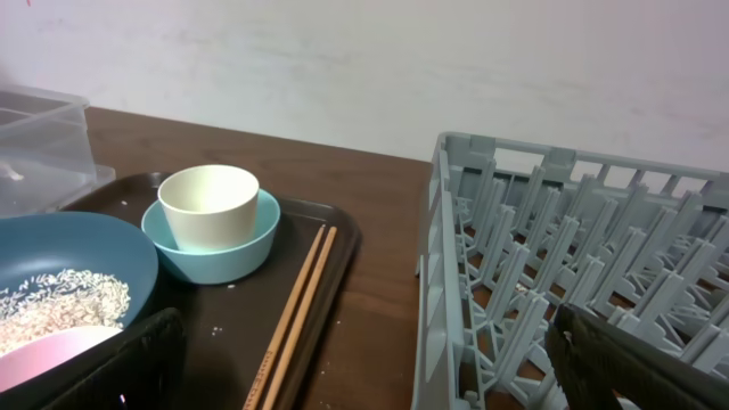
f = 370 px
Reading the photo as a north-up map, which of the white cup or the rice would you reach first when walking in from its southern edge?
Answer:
the rice
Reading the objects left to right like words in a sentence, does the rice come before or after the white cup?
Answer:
before
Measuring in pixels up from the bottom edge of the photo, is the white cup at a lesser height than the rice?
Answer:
no
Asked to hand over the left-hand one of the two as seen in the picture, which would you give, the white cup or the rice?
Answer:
the rice
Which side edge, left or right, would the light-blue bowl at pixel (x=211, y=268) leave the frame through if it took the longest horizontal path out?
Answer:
right
